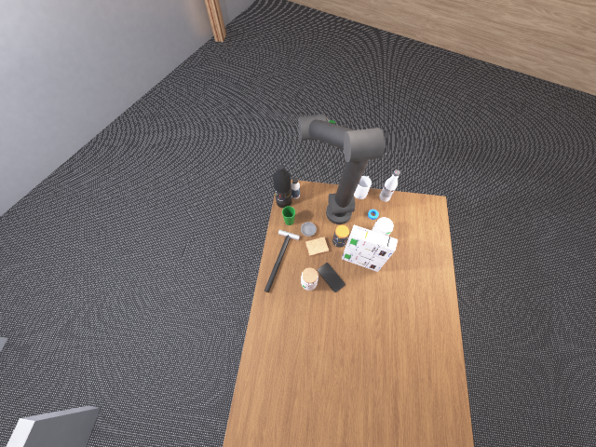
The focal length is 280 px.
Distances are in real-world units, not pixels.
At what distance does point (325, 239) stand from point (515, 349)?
1.60 metres

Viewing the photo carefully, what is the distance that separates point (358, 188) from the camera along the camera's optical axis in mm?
1531

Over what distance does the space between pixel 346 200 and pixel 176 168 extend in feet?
6.32

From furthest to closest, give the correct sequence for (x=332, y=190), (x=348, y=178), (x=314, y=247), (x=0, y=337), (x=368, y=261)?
(x=0, y=337) → (x=332, y=190) → (x=314, y=247) → (x=368, y=261) → (x=348, y=178)

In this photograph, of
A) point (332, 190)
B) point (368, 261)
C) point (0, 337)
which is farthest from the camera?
point (0, 337)

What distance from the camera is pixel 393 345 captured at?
125.9cm

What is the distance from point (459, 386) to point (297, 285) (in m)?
0.80

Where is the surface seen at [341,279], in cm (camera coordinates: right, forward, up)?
(21.1, 138.6, -27.5)

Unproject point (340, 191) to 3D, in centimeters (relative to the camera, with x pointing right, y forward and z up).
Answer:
(19.1, 128.2, 14.5)

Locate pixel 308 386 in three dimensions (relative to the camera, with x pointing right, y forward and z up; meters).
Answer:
(0.045, 1.191, -0.684)

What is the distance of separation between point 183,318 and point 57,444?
0.85 metres

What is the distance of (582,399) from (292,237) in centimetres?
212.8

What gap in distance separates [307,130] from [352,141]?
1.195 ft

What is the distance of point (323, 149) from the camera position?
107.38 inches

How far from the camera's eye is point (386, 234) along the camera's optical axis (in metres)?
1.40

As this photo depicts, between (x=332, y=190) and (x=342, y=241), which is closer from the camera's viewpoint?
(x=342, y=241)

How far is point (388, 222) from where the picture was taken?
1.41m

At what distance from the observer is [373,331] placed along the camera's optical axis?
4.218 feet

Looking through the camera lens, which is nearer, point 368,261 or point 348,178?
point 348,178

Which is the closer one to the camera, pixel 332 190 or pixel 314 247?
pixel 314 247

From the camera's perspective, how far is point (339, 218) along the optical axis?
150.8cm

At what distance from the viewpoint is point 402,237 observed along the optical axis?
1.49m

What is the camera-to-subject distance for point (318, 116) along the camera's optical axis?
1.25 metres
